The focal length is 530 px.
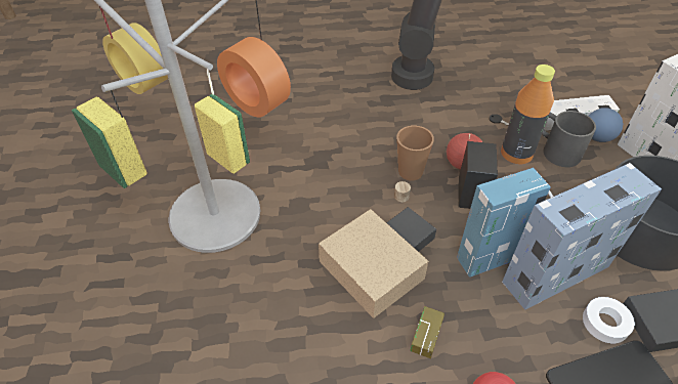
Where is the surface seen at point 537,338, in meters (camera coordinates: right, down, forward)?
(0.291, 0.215, 0.781)

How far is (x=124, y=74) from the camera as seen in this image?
0.85 metres

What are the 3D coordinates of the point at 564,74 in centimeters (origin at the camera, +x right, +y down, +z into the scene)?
(51.0, -26.6, 119.7)

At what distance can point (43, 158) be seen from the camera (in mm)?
1033

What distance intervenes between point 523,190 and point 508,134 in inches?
11.25

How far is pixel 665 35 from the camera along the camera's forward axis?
1296 millimetres

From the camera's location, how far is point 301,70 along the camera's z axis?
3.989 ft

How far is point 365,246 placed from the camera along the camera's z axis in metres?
0.83

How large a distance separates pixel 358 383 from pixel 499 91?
71.8cm

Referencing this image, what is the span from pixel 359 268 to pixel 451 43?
0.72m

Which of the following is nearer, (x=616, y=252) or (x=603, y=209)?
(x=603, y=209)

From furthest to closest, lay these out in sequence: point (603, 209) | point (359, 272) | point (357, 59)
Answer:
point (357, 59) → point (359, 272) → point (603, 209)

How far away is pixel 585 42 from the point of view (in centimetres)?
127.9

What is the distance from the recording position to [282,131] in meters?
1.08

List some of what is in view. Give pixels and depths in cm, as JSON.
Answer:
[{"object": "box", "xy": [578, 233], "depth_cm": 68.6}, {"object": "mug", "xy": [566, 143], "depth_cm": 96.8}, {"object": "bottle", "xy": [528, 117], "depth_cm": 92.9}]

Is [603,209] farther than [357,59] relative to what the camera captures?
No

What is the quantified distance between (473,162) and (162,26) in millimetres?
526

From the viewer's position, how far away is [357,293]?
0.80 metres
